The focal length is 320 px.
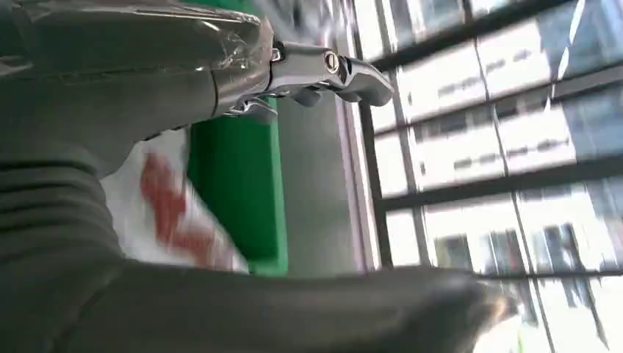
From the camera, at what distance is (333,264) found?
1.879 ft
